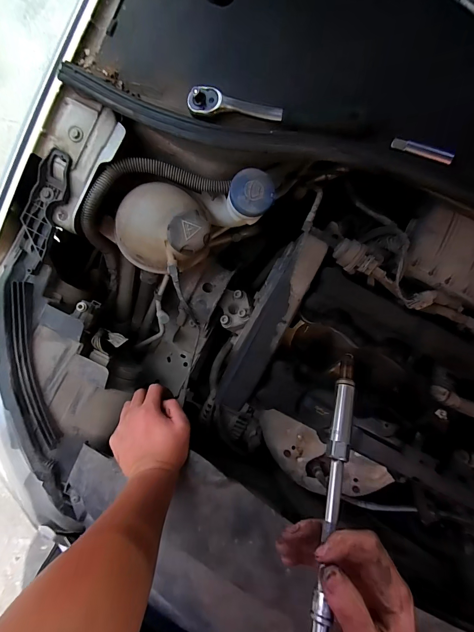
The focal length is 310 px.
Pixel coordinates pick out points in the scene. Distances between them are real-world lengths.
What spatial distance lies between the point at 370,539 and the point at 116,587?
0.613 ft

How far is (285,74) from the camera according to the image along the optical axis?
34.6 centimetres

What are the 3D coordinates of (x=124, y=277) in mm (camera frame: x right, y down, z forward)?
(-208, -71, 578)

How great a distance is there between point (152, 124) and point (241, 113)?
10.6 cm

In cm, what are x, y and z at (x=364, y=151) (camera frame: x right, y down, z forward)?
(13.5, -17.4, 33.2)

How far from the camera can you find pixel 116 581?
218 mm

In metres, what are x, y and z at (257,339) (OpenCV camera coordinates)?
(0.029, 0.032, 0.434)

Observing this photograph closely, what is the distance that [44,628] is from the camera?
17.7 cm

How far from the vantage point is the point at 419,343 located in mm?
422

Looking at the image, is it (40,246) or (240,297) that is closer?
(40,246)

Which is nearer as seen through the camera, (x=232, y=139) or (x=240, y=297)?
(x=232, y=139)

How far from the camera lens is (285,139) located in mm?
350

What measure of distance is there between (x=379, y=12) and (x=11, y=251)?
20.11 inches

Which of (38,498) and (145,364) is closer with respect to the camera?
(38,498)

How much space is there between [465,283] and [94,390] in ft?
1.753

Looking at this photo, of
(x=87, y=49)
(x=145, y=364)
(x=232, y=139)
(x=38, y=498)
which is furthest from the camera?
(x=145, y=364)

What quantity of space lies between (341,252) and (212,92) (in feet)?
0.781

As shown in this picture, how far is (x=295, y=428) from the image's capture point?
1.856ft

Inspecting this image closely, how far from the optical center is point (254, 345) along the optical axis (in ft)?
1.424

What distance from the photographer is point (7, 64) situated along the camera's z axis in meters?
1.100

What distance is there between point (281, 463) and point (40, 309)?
47.3 cm

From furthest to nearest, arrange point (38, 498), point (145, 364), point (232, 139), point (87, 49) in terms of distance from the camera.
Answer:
point (145, 364) → point (38, 498) → point (87, 49) → point (232, 139)

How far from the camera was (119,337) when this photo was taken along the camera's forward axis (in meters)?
0.516
